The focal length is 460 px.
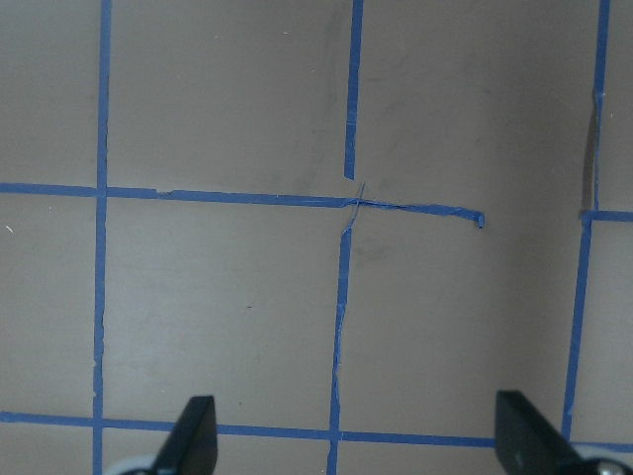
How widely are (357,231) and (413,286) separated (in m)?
0.079

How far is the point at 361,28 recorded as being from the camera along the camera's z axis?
436 millimetres

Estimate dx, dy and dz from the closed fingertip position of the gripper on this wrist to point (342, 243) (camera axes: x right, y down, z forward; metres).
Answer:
(0.012, -0.053, 0.294)

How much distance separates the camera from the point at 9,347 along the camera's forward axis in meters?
0.467

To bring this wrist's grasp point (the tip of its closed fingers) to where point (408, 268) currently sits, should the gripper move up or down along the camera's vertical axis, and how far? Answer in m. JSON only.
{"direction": "up", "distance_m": 0.029}

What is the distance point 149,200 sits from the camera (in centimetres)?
45.3

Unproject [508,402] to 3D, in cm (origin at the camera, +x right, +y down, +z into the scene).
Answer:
(5.7, 4.8, 13.6)

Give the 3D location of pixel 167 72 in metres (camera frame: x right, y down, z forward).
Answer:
(-0.145, -0.160, 0.442)

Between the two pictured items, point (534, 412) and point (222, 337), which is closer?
point (534, 412)

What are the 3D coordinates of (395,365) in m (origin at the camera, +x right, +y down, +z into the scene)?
(0.078, 0.128, 0.464)

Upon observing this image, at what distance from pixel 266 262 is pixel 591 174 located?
12.96 inches

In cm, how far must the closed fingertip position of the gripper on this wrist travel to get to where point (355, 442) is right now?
34.7

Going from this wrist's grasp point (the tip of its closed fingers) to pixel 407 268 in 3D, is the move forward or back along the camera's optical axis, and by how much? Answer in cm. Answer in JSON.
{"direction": "forward", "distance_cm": 29.5}

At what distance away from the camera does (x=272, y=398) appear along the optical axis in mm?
469

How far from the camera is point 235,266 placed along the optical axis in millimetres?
457

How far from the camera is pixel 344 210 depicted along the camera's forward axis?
0.451 meters

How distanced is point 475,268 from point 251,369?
246 mm

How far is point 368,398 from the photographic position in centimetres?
46.7

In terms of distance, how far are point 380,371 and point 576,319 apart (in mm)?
202

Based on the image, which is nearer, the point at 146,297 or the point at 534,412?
the point at 534,412

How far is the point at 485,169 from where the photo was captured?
44.6cm

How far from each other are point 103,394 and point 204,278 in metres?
0.161

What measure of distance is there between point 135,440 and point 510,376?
39.1cm

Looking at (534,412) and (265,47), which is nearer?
(534,412)

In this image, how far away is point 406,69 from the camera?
17.28 inches
